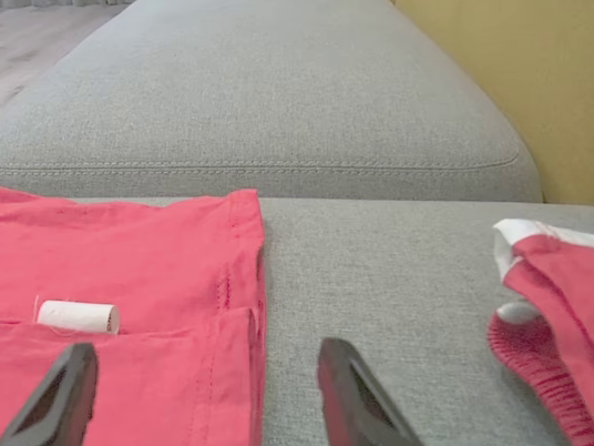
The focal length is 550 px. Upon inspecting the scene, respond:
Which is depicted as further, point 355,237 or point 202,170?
point 202,170

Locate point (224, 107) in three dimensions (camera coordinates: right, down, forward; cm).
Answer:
(-6.8, -10.5, 52.1)

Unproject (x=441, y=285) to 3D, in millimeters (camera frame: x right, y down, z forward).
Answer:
(61, 27, 245)

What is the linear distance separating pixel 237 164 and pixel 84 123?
0.152 meters

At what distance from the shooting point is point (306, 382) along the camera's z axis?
0.182 m

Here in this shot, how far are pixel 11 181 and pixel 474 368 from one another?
41.5 centimetres

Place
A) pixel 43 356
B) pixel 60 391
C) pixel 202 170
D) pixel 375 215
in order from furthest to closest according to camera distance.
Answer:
1. pixel 202 170
2. pixel 375 215
3. pixel 43 356
4. pixel 60 391

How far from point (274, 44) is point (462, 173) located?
310 millimetres

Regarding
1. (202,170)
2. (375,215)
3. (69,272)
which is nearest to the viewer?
(69,272)

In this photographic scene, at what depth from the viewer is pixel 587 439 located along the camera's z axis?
0.505 ft

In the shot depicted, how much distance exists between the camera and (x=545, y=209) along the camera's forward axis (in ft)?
1.198

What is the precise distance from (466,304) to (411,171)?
0.260 meters

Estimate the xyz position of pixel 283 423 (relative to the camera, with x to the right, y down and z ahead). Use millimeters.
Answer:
(-4, 62, 164)

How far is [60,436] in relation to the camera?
7.5 cm

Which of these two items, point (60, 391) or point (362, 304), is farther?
point (362, 304)

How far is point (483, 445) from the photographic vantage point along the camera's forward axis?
6.56 inches

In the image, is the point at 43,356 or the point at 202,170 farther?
the point at 202,170

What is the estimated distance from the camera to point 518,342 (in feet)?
0.632

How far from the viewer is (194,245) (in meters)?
0.249

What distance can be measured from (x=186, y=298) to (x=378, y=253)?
0.103m

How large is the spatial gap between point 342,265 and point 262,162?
9.20 inches

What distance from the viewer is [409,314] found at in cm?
22.3

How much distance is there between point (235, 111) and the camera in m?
0.515
